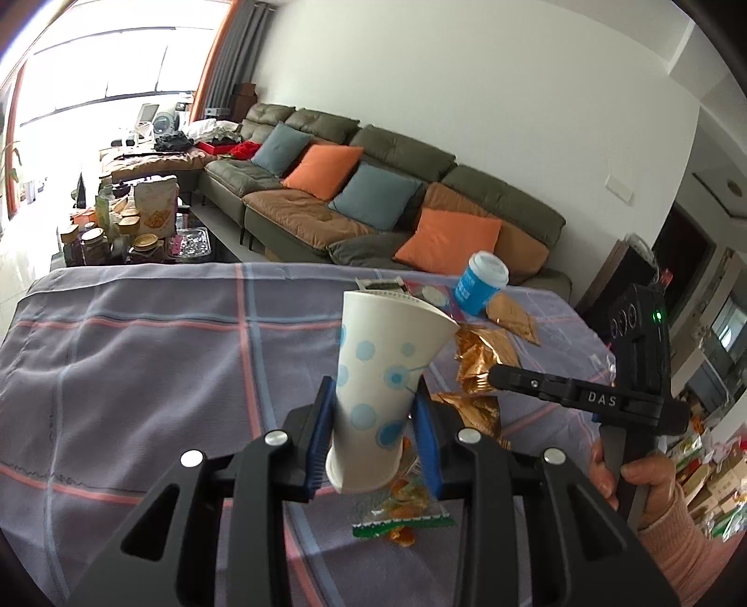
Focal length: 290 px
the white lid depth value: 14 inches.
